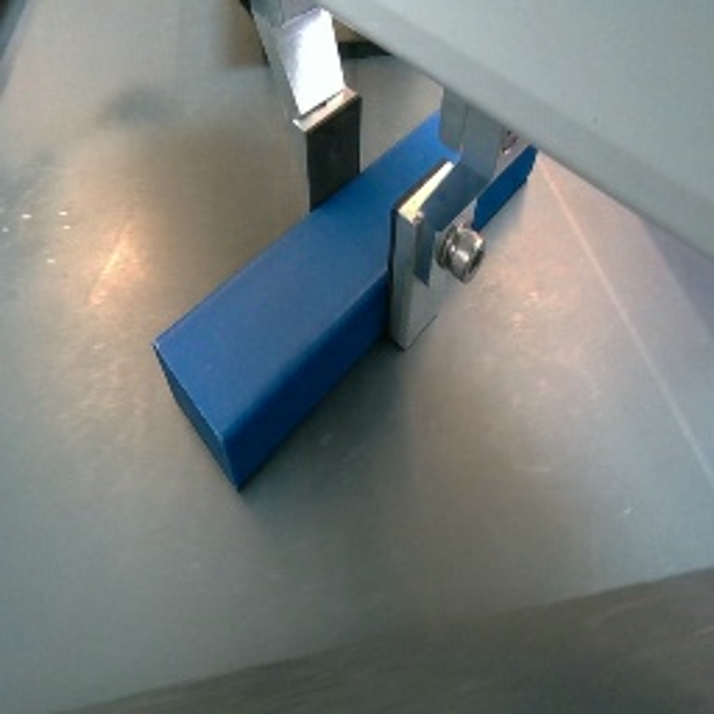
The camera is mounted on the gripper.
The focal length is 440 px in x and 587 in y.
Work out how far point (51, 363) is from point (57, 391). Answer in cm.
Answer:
0.9 cm
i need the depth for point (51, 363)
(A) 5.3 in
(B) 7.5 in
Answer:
A
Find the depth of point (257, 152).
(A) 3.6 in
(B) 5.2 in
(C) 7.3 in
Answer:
C
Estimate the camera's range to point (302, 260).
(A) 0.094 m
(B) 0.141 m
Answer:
B
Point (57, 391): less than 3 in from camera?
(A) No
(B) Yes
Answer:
A
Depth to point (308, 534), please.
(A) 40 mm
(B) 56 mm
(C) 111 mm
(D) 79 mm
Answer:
C
